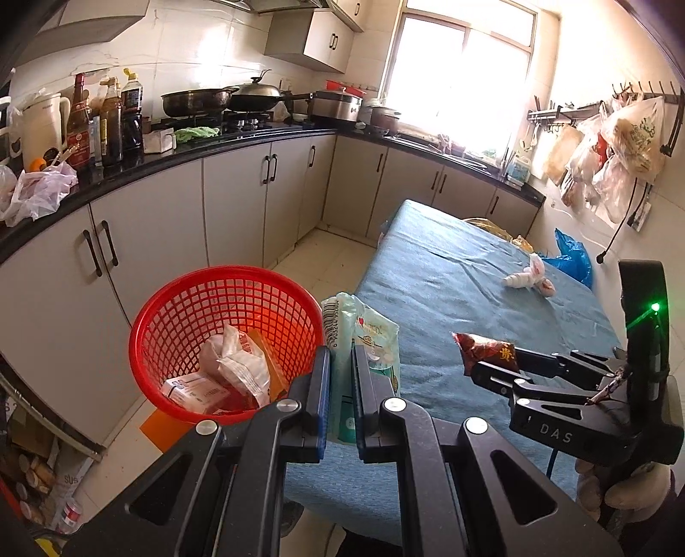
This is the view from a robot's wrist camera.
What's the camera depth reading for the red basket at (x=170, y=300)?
Approx. 0.3 metres.

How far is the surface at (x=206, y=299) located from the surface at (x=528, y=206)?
Approx. 1.8 metres.

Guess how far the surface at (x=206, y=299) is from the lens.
Approx. 0.3 metres.

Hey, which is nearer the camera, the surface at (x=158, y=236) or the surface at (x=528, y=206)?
The surface at (x=158, y=236).

